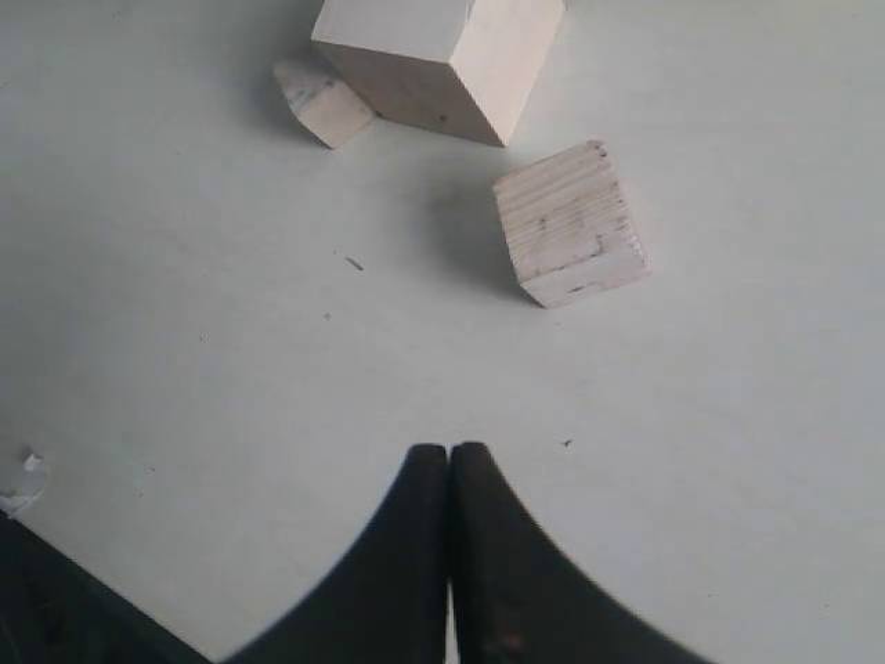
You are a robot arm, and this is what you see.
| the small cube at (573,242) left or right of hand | Right |
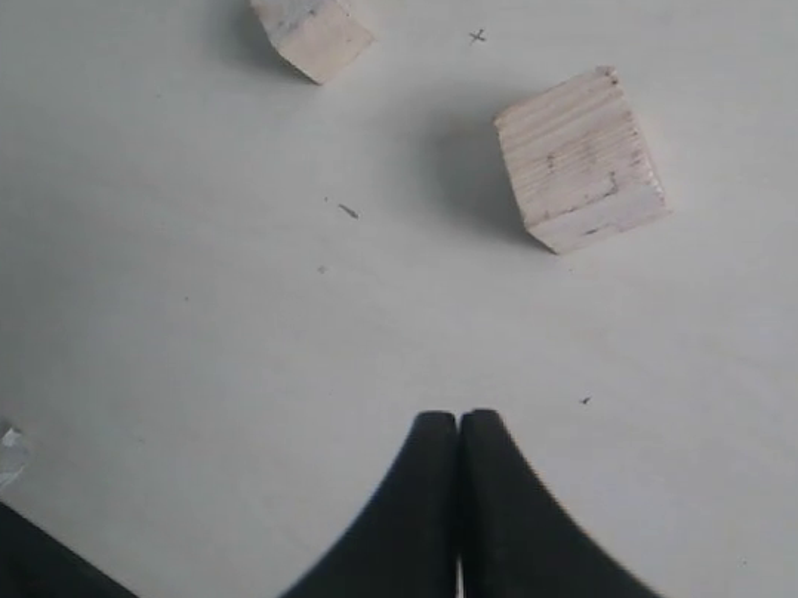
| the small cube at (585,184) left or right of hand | Right |
